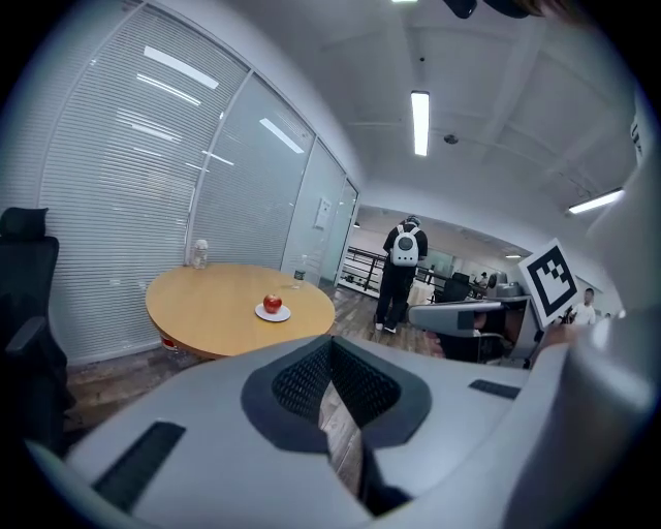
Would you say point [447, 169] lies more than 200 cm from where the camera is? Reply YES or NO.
YES

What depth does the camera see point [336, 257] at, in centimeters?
I'd estimate 330.9 cm.

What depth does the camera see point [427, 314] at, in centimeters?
It's 15.6 cm away.

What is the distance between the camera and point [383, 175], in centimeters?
Point [383, 175] sits about 332.2 cm away.

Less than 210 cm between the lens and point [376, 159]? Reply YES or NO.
NO

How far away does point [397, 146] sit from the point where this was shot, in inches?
Its depth is about 110.1 in.

